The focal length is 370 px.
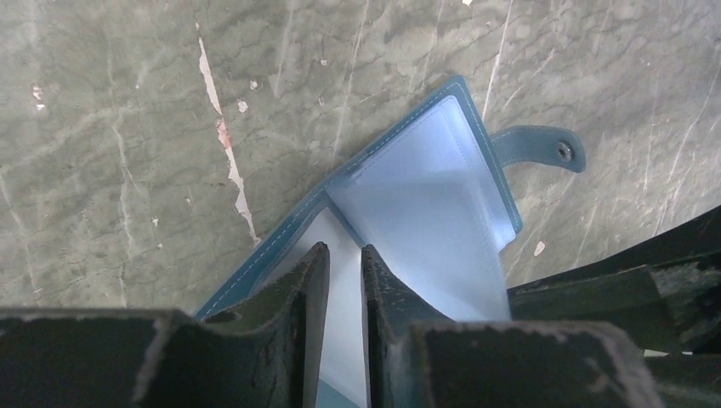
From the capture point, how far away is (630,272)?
12.1 centimetres

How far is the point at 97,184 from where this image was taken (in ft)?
0.396

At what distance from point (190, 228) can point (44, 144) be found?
1.98 inches

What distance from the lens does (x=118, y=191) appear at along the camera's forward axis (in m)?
0.124

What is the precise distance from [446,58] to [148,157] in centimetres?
13.1

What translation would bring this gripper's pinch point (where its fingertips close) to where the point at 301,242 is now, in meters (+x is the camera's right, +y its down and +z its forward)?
(-0.019, -0.002, 0.009)

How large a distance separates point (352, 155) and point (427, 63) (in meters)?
0.054

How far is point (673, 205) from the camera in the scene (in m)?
0.310

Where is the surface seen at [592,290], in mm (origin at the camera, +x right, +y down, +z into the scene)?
(83, 30, 129)

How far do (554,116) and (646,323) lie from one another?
12.3 centimetres

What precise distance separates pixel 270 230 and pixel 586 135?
0.204m

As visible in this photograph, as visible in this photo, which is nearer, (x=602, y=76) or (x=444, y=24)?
(x=444, y=24)

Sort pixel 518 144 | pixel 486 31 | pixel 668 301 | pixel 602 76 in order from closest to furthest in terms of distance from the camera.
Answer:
pixel 668 301 → pixel 486 31 → pixel 518 144 → pixel 602 76

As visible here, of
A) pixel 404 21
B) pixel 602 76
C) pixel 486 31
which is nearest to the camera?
pixel 404 21

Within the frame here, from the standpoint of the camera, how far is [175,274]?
140mm

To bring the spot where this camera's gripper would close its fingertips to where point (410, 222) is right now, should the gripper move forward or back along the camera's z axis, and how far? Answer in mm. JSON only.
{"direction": "forward", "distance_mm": 19}

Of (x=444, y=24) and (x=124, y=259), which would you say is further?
(x=444, y=24)

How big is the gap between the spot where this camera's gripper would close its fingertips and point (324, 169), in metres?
0.035

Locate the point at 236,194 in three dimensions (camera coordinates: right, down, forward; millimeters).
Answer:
(-48, -5, 142)

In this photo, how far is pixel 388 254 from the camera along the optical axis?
0.553ft

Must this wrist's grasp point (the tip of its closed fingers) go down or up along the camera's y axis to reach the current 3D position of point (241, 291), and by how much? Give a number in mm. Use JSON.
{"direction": "down", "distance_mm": 18}

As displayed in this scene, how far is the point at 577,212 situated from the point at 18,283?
11.47 inches

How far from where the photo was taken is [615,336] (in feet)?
0.110

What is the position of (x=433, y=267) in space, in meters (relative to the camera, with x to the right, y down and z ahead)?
(0.034, 0.028, 0.170)

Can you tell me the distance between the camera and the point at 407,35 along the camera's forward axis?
0.156 m

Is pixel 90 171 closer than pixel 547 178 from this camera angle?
Yes

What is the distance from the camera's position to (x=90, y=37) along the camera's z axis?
110 millimetres
